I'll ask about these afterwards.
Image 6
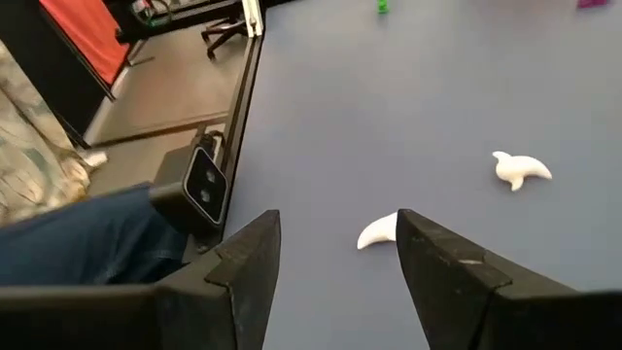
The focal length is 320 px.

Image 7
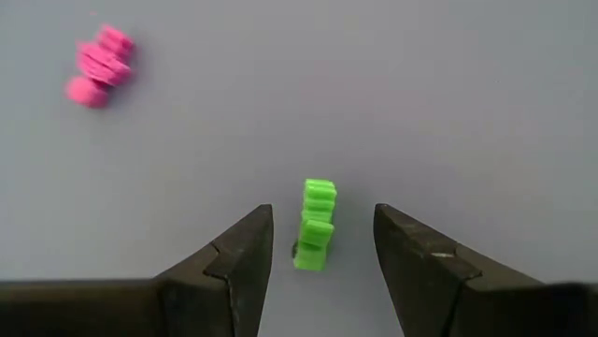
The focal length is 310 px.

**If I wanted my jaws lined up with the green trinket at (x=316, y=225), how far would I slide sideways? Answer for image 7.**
Left by 0.4 cm

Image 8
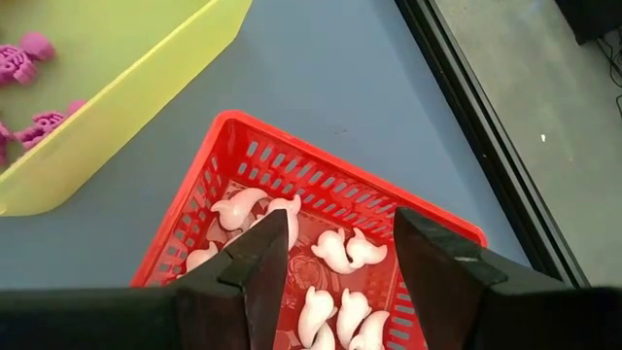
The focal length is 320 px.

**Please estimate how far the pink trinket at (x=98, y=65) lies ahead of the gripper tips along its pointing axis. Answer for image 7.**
Approximately 3.5 cm

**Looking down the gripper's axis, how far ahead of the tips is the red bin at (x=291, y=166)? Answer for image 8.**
Approximately 5.7 cm

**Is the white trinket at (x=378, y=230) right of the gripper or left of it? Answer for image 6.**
Right

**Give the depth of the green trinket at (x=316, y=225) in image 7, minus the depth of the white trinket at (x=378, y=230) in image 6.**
-8.4 cm

